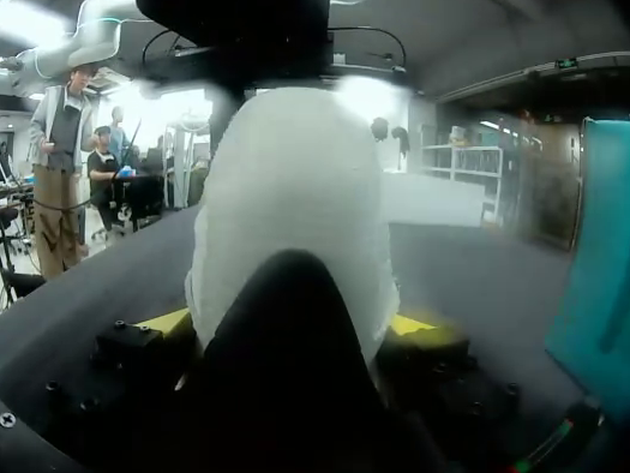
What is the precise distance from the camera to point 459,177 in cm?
368.7

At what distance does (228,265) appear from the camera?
7.4 cm

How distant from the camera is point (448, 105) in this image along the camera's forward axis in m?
4.114

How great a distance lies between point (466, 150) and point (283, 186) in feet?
14.103

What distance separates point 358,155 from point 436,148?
514.7 cm

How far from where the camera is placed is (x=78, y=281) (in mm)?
148

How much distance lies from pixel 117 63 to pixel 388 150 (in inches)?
200.27

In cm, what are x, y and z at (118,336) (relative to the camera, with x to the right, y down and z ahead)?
(-6.6, 3.6, 6.3)

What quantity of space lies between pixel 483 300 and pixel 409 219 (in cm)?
31.9

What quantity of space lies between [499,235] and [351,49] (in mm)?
4648

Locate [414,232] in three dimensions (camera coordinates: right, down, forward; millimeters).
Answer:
(175, -6, 421)

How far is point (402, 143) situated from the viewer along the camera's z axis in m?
4.470

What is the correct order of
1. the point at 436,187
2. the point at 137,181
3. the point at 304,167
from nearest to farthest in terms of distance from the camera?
the point at 304,167, the point at 436,187, the point at 137,181

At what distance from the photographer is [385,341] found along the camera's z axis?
0.089m

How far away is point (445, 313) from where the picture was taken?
0.565 feet

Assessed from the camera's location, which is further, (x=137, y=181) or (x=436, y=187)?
(x=137, y=181)

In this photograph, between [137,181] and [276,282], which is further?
[137,181]

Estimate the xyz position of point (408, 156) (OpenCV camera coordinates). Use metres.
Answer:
(1.902, -1.556, 4.652)

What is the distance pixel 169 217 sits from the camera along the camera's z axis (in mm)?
403

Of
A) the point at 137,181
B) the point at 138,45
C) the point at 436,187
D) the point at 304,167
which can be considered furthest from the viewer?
the point at 138,45

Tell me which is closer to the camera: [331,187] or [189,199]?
[331,187]

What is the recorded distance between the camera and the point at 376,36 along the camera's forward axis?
312.1cm
